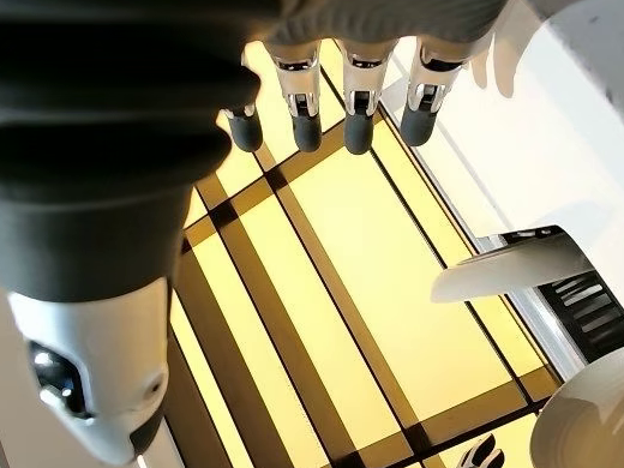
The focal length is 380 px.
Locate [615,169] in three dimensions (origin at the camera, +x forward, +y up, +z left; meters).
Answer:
(0.097, 0.016, -0.076)

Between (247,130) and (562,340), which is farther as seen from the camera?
(562,340)

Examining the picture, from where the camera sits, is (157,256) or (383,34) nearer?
(157,256)

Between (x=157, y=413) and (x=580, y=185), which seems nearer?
(x=157, y=413)

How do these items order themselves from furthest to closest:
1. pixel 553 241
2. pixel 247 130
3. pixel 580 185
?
pixel 553 241
pixel 247 130
pixel 580 185

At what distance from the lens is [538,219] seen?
0.654 ft

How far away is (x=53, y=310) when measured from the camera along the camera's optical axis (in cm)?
5.7

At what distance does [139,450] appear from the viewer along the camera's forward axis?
8.0cm

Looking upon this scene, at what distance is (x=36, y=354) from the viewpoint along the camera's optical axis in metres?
0.06

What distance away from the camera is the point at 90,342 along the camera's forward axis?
61 mm

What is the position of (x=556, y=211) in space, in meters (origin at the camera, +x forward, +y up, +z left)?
(0.164, 0.009, -0.103)

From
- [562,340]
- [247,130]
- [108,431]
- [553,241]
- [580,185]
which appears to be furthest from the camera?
[562,340]

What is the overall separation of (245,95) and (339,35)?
3.5 centimetres

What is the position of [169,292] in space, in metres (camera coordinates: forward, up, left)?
(0.069, -0.011, 0.026)

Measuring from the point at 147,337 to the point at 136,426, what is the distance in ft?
0.07

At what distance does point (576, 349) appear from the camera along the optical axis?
50.2cm

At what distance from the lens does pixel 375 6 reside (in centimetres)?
7.3

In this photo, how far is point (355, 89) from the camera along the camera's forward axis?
14.8cm

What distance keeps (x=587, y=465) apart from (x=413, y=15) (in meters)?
0.41

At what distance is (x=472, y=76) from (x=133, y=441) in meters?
0.18

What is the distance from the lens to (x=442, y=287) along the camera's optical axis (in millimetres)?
313

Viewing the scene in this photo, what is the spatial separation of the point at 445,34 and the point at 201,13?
5.8 centimetres
